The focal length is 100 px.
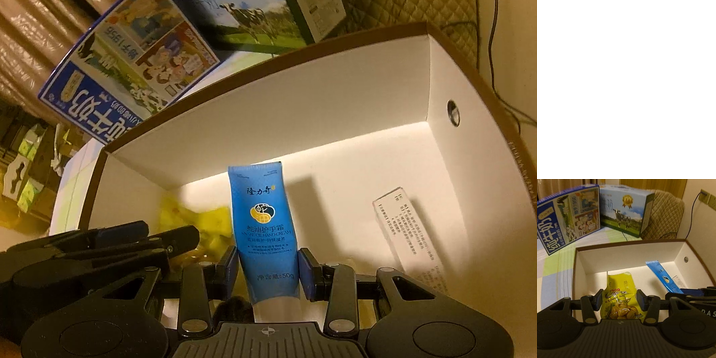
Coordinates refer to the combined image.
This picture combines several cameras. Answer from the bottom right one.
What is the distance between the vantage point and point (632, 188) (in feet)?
1.150

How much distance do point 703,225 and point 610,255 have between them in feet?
2.225

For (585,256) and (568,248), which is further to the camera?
(568,248)

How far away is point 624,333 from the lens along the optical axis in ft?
0.165

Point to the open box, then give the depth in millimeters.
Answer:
[623, 256], 290 millimeters

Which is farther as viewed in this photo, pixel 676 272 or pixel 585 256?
pixel 676 272

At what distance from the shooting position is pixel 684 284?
33.1 cm

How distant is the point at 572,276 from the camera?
0.180 m

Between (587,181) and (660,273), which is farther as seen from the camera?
(587,181)

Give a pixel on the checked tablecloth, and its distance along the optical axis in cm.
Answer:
(540, 268), 30.2 cm

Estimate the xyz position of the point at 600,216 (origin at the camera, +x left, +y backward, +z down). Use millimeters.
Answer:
(126, -453, -257)

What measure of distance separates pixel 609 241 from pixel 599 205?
0.539 ft

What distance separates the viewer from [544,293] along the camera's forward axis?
253 mm

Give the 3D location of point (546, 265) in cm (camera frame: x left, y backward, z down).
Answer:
(31.6, -31.6, -1.1)

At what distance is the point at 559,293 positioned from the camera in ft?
0.872

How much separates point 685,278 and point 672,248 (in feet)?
0.399

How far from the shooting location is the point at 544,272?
0.297 meters

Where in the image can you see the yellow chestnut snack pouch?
(620, 296)

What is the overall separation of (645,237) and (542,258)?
597 millimetres

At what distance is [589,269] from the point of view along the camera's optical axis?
11.82 inches
